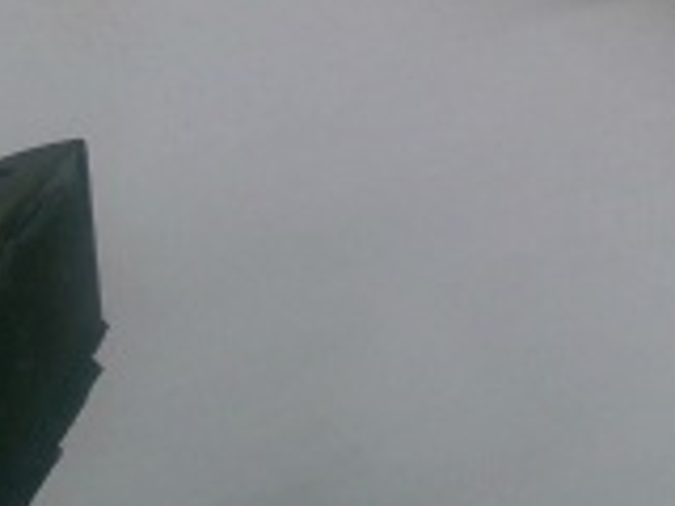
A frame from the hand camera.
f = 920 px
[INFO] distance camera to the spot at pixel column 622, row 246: 17.7 centimeters.
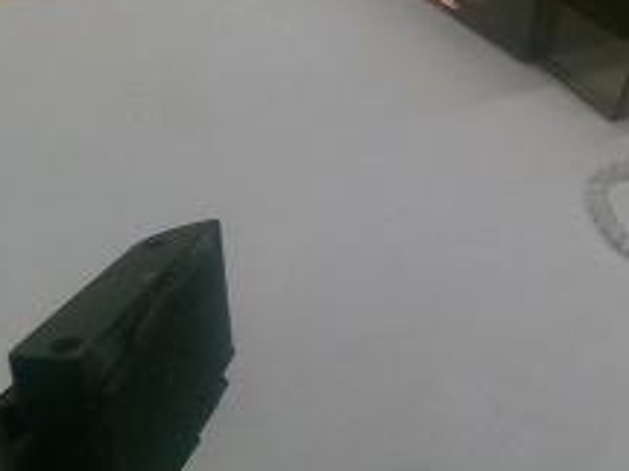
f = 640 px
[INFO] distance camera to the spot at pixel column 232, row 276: 18.4 centimeters.
